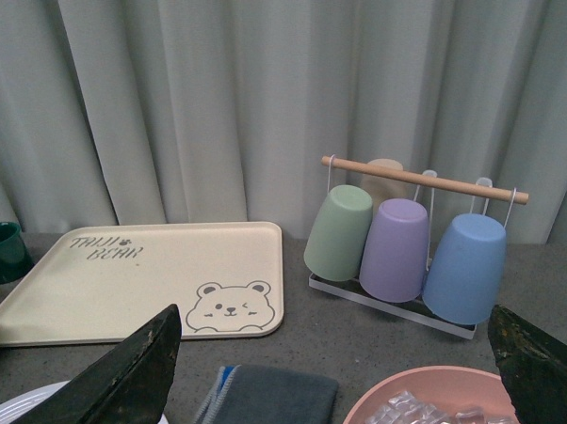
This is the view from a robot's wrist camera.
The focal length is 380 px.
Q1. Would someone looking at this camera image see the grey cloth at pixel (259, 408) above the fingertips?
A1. no

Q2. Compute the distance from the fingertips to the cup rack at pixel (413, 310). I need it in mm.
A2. 422 millimeters

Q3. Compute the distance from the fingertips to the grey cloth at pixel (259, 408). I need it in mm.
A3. 308 millimeters

